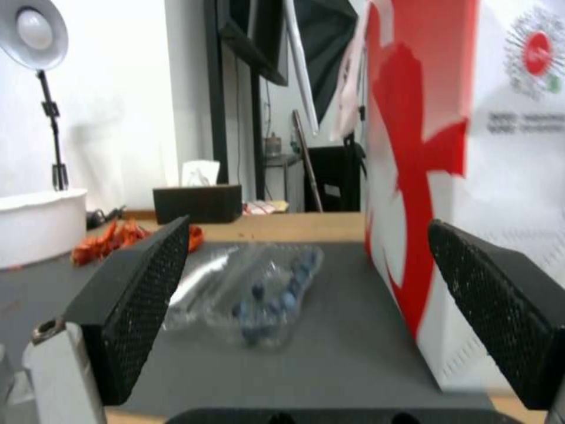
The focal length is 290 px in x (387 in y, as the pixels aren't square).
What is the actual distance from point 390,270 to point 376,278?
0.322 ft

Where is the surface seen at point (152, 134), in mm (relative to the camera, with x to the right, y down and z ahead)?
(-395, -179, 854)

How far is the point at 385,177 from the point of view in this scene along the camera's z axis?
32.3 centimetres

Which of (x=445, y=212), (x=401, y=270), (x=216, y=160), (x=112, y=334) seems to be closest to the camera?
(x=112, y=334)

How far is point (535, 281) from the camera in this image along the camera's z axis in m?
0.079

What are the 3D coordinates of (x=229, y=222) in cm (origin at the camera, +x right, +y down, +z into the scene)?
(-14.8, 1.7, 77.7)

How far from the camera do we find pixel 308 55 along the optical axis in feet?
4.252

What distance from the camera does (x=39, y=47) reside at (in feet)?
2.068

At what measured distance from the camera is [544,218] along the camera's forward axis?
0.671ft

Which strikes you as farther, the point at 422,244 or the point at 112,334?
the point at 422,244

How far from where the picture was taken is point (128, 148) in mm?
875

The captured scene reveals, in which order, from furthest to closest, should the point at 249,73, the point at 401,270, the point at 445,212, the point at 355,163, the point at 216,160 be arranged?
the point at 355,163 → the point at 249,73 → the point at 216,160 → the point at 401,270 → the point at 445,212

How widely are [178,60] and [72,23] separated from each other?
12.97 inches

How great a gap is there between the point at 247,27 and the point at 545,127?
36.76 inches

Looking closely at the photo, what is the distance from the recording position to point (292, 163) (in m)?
2.208

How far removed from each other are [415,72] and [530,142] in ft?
0.301

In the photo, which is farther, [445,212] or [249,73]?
[249,73]

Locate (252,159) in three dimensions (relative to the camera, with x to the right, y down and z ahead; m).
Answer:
(-0.162, -0.213, 1.503)

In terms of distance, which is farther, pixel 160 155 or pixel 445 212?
pixel 160 155

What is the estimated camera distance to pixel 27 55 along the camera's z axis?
2.041 ft

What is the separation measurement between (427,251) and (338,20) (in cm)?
133.4

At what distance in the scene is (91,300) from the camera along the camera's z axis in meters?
0.074

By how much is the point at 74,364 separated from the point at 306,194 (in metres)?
2.825
